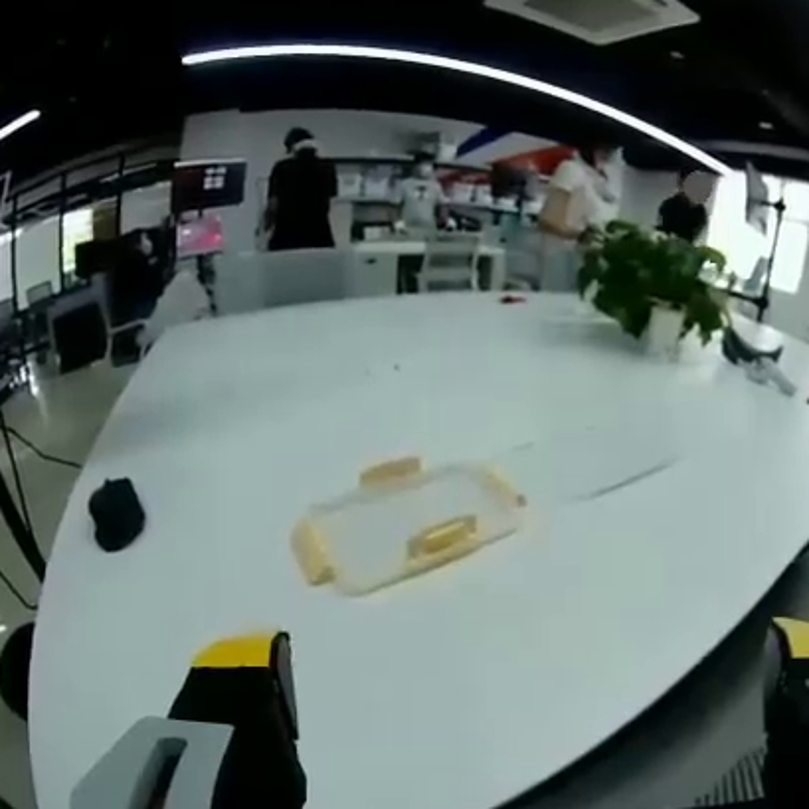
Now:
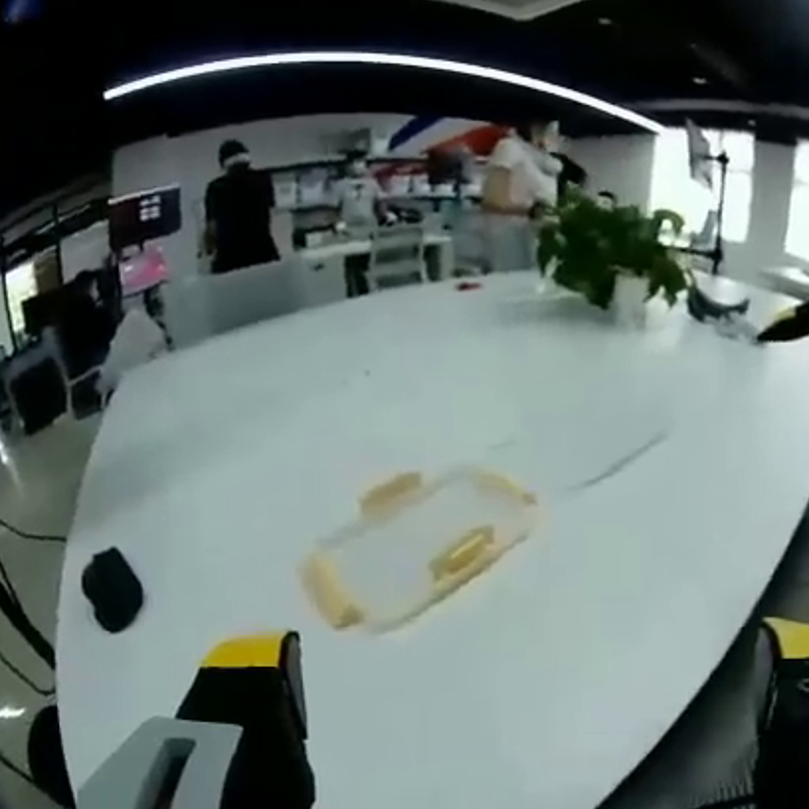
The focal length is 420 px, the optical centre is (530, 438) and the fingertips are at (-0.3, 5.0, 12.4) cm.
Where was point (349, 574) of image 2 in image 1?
[333, 538]
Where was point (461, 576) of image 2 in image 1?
[438, 558]
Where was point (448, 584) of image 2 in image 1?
[423, 563]
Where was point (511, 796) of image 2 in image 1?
[456, 763]
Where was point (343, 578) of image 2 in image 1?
[326, 541]
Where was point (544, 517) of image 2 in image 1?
[534, 519]
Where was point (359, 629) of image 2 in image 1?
[331, 588]
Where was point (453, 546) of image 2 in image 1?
[433, 528]
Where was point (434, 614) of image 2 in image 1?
[406, 587]
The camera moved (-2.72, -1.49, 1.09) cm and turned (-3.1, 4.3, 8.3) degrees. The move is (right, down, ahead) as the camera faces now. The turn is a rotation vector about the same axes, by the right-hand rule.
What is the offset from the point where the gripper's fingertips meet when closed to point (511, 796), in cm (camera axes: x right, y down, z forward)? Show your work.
Same point in image 1: (456, 763)
Lens distortion: too large to triangulate
Estimated depth ≈ 16.3 cm
Right of the camera ≈ -1.0 cm
Down from the camera ≈ 19.1 cm
From the fingertips = (right, down, depth) - fingertips = (-1.0, 19.1, 16.3) - (-0.3, 5.0, 12.4) = (-0.7, 14.1, 3.9) cm
Between the fingers? no
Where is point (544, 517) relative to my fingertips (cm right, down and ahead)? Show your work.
Same point in image 1: (534, 519)
Lens distortion: small
With the camera's turn undone = (534, 519) rotated by (3.1, -4.3, -8.3) degrees = (513, 497)
Shift in x = 513 - 544 = -31 px
Pixels from centre = 513 - 530 = -17 px
Depth = (focal length * move right - pixels from centre * move ahead) / shift = (420 * (-2.72) - (-17) * 1.09) / (-31) = (-1142.4 - (-18.53)) / (-31) = -1123.87 / (-31) = 36.3 cm
Right of the camera = (x - centre x) * depth / focal length = (544 - 530) * 36.3 / 420 = 1.2 cm
Down from the camera = (y - centre y) * depth / focal length = (517 - 438) * 36.3 / 420 = 6.8 cm
From the fingertips = (right, down, depth) - fingertips = (1.2, 6.8, 36.3) - (-0.3, 5.0, 12.4) = (1.5, 1.8, 23.9) cm
Between the fingers? no
